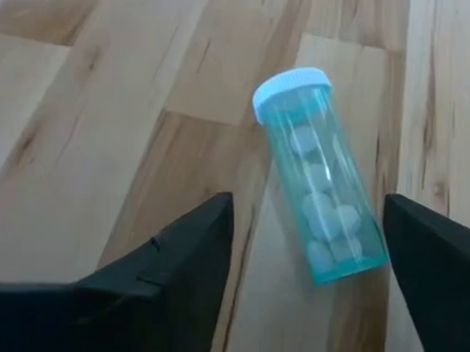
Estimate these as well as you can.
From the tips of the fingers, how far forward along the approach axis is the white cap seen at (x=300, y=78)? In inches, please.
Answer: 0.8 inches
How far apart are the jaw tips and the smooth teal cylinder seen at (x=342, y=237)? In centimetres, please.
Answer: 1.1 centimetres
